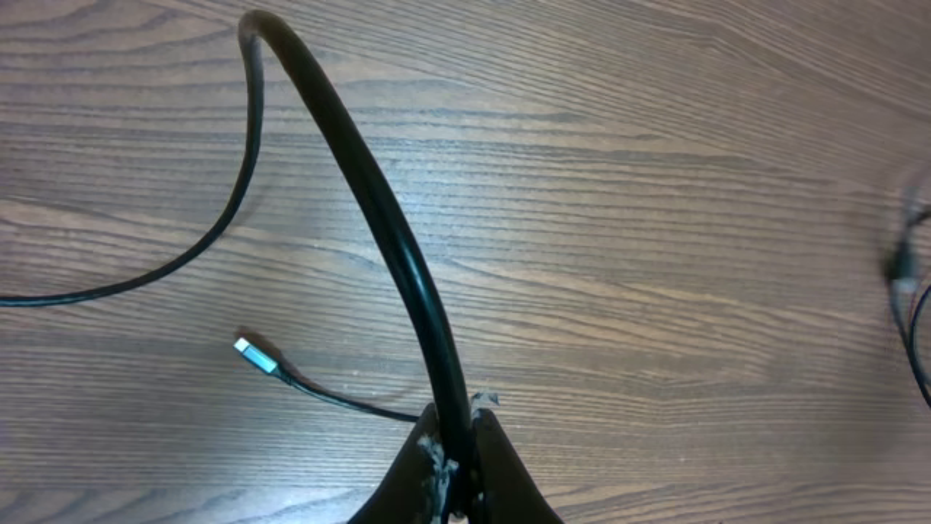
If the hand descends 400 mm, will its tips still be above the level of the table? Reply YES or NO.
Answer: NO
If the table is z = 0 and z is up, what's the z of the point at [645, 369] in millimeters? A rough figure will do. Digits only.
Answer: 0
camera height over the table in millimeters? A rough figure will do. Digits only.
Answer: 319
